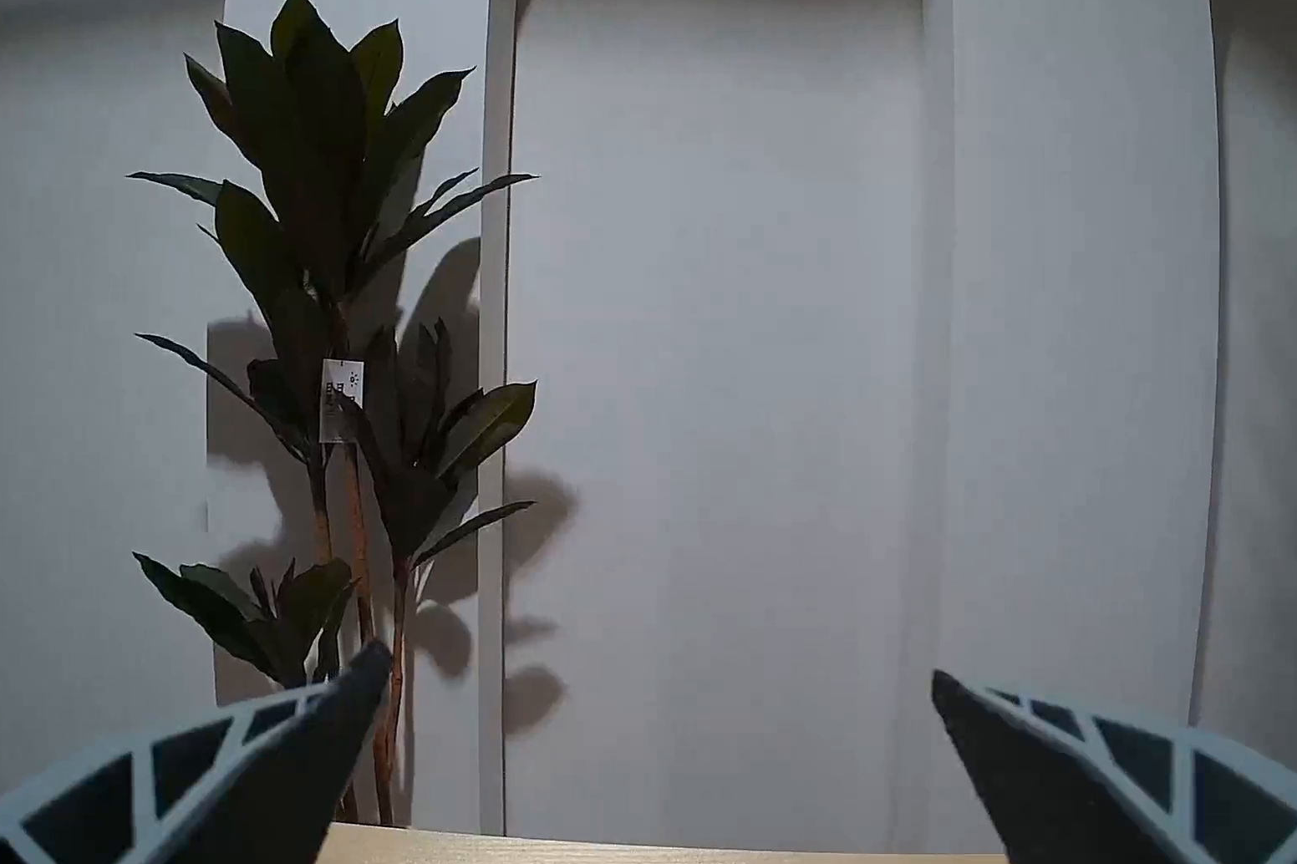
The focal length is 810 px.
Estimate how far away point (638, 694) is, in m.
1.595
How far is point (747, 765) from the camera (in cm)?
160.0
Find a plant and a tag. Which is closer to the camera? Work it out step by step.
Plant: pixel (307, 105), depth: about 102.1 cm
Tag: pixel (343, 376), depth: about 119.3 cm
Comparison: 102.1 < 119.3
Closer: plant
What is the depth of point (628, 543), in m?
1.573
